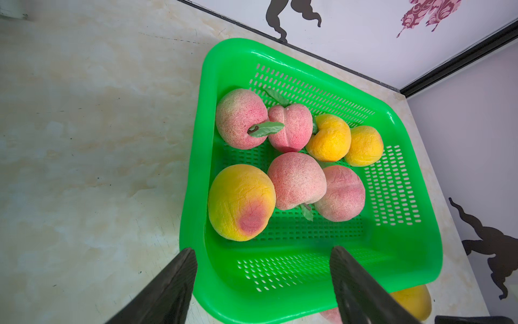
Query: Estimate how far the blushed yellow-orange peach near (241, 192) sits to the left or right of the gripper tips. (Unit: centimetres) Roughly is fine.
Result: Probably 2 cm left.
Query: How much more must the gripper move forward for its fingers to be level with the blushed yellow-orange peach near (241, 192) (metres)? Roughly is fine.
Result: Close to 0.08 m.
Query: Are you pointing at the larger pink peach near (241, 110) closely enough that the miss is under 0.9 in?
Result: no
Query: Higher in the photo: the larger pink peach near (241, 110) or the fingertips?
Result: The larger pink peach near (241, 110) is higher in the photo.
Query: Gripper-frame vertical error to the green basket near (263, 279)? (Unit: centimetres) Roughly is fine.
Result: The up/down move of the end effector in its own frame that lines it up with the green basket near (263, 279) is 8 cm down.
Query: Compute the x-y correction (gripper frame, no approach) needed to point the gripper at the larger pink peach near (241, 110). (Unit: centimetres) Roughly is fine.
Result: It's 2 cm left and 4 cm up in the gripper's frame.
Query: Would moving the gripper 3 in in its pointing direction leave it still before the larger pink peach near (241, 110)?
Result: yes
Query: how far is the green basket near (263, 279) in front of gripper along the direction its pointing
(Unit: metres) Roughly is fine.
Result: About 0.04 m.
